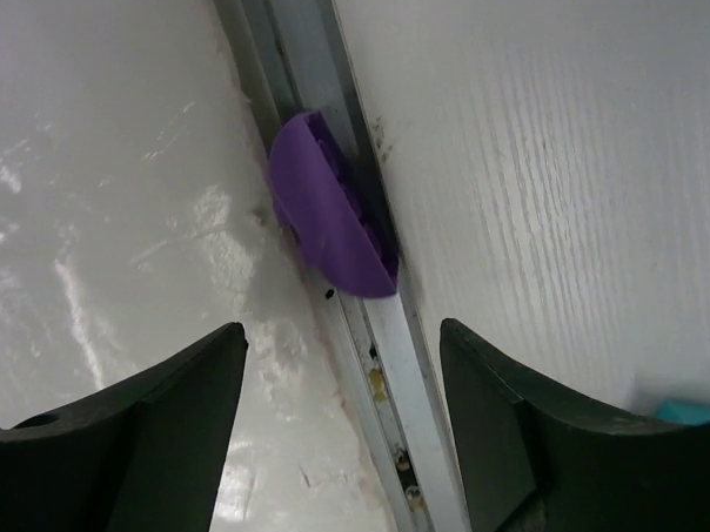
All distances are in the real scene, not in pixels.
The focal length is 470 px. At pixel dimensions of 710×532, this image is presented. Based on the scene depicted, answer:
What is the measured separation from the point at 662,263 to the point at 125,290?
190 millimetres

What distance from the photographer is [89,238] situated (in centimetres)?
16.0

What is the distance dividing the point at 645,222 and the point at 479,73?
76mm

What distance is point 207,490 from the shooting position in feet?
0.363

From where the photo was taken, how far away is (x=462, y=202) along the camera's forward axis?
0.154 meters

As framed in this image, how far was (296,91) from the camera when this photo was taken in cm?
14.5

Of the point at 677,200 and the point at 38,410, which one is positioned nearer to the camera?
the point at 677,200

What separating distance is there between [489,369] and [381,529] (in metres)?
0.142

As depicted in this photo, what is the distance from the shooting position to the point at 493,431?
0.091m

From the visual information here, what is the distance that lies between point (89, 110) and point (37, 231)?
48mm

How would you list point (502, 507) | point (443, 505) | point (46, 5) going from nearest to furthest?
point (502, 507) < point (46, 5) < point (443, 505)

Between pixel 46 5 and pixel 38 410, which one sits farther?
pixel 38 410

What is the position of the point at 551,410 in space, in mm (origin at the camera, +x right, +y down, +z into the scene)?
(32, 24, 75)

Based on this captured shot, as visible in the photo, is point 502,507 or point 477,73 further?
point 477,73

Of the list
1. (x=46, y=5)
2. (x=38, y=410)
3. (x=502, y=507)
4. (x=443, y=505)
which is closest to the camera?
(x=502, y=507)

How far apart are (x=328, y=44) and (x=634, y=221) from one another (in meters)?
0.115

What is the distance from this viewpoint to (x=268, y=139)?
0.151 meters

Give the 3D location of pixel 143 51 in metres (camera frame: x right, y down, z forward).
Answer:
(-0.063, -0.064, 0.138)

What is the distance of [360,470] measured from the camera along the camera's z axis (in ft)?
0.630

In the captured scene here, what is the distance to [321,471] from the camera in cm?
19.3

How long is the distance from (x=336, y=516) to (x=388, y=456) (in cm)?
3.5

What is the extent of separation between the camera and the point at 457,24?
136 millimetres

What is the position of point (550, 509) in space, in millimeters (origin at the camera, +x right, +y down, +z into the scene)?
(28, 35, 65)
